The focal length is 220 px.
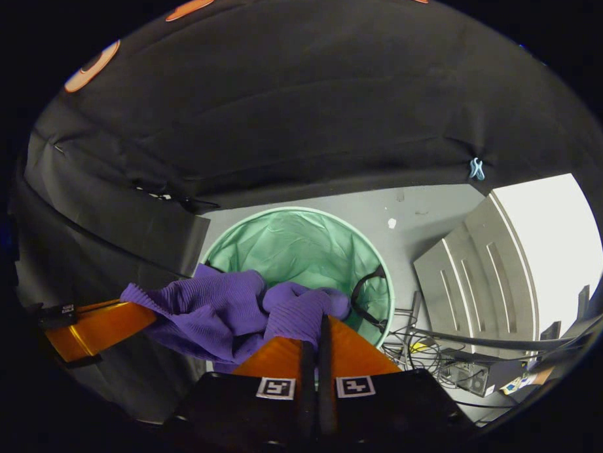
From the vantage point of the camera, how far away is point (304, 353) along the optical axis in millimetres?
94

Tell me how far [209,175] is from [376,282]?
806 millimetres

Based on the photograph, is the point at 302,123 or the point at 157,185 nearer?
the point at 302,123

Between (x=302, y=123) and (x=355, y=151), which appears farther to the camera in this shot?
(x=355, y=151)

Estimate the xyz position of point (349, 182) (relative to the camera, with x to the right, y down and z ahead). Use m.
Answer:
(0.233, -0.243, 0.981)

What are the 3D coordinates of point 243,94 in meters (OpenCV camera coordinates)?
(-0.170, -0.429, 0.471)

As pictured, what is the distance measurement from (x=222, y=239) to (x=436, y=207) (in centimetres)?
103.3

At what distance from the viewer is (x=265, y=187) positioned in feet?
3.185

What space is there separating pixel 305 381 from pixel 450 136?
100.7 cm

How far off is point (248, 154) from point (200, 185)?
32.5 cm

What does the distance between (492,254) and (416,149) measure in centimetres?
64.7

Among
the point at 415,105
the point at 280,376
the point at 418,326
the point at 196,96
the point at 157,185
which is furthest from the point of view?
the point at 157,185

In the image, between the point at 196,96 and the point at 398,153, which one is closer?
the point at 196,96

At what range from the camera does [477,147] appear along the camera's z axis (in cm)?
68.5

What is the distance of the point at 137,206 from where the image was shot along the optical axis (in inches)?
27.58

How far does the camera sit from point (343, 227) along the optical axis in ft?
1.395

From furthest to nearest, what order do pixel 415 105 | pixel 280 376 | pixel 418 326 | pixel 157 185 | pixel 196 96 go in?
pixel 157 185
pixel 418 326
pixel 415 105
pixel 196 96
pixel 280 376

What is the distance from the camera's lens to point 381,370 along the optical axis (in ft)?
0.233

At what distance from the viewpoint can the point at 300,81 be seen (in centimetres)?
45.2

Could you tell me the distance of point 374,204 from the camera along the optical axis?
40.41 inches

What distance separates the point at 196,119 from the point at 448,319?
3.601 feet

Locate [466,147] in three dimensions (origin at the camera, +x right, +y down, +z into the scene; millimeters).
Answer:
(774, -441, 699)

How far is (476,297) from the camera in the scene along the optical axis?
0.355 m
